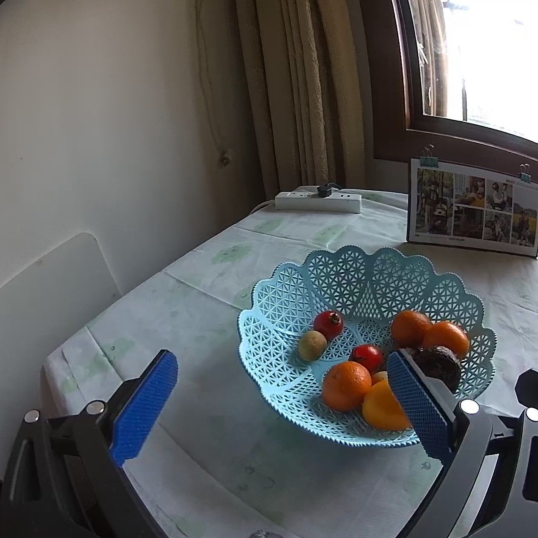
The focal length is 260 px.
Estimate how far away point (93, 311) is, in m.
0.541
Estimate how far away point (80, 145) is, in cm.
41.4
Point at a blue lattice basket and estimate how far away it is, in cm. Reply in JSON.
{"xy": [369, 289], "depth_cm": 27.7}
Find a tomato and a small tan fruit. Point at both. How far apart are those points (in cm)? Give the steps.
Tomato: pixel (329, 323), depth ≈ 23.3 cm
Small tan fruit: pixel (312, 345), depth ≈ 22.0 cm
Difference in the image plane ≈ 2.3 cm
Depth difference = 23.3 - 22.0 = 1.3 cm
Distance = √(difference in the image plane² + depth difference²) = √(2.3² + 1.3²) = 2.6 cm
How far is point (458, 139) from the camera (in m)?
0.587
